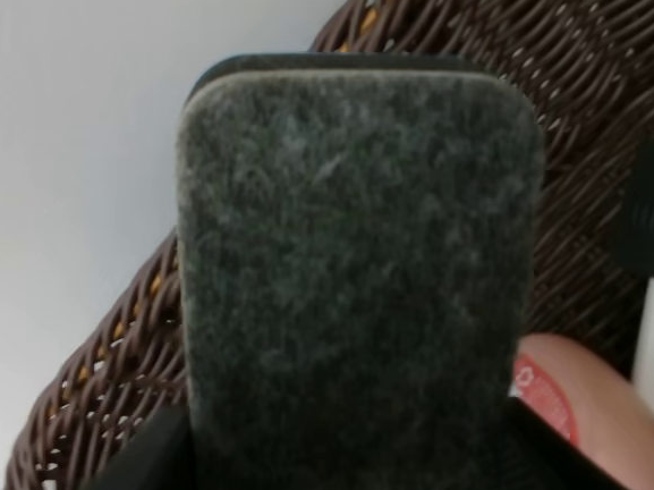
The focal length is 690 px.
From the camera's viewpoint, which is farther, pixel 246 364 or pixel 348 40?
pixel 348 40

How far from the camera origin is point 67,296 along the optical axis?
0.854ft

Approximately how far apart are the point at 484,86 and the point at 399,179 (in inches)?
0.66

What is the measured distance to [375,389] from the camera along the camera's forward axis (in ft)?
0.35

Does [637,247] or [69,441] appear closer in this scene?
[637,247]

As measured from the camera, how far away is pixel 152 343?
21.7 centimetres

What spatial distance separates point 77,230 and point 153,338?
0.176 feet

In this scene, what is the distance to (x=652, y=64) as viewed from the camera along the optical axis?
21.7 cm

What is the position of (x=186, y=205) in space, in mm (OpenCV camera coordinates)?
(-20, -6, 97)

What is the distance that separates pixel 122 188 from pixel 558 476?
182mm

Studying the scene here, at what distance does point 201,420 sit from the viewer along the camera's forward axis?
0.359ft

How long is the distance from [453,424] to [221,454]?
0.124 ft

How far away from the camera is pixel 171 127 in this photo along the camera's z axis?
22.5 cm

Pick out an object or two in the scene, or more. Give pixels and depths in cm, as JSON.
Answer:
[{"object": "pink bottle", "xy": [587, 404], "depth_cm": 17.7}, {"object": "black eraser", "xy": [356, 286], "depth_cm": 10.2}]

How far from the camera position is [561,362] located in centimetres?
19.1

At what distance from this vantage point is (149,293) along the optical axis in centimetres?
20.7

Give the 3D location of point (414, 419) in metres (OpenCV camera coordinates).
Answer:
(0.014, 0.028, 0.111)

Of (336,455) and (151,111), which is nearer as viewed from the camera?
(336,455)
